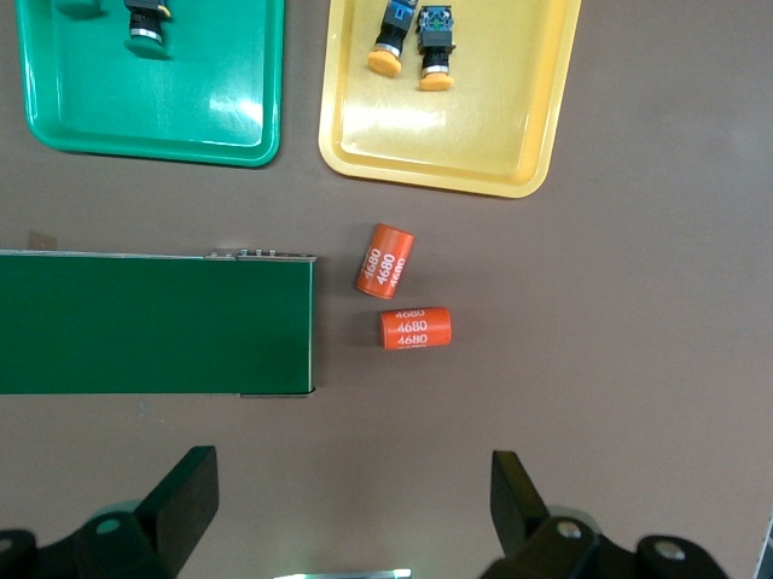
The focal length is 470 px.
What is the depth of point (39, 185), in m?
0.51
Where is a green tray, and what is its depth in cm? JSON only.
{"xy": [202, 105], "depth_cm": 50.9}
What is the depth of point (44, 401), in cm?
56.0
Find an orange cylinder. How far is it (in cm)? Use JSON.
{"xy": [423, 326], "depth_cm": 55.7}
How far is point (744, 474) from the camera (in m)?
0.71
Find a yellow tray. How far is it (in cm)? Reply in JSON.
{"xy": [476, 138], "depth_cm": 55.2}
